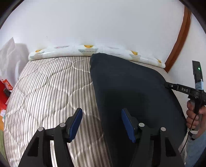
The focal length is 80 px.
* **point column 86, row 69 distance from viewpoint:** 27.3 centimetres.
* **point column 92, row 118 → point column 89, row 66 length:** 19.6 centimetres.
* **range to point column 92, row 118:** 16.9 centimetres.
